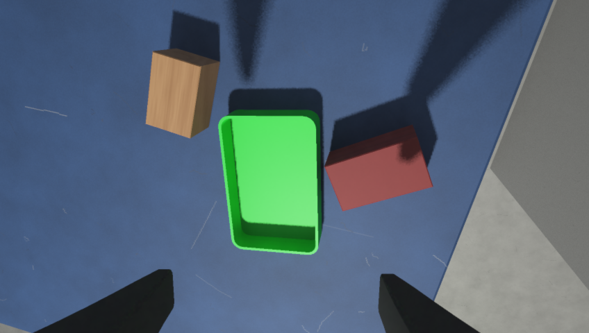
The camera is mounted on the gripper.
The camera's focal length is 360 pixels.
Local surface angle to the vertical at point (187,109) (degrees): 90°
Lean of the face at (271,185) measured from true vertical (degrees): 90°
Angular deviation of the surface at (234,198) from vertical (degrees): 0°
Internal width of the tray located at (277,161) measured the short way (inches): 2 in
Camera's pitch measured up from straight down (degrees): 24°
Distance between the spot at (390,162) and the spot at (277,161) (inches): 3 in
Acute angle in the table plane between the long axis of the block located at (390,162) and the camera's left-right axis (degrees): 23°
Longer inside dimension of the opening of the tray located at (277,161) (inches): 3 in
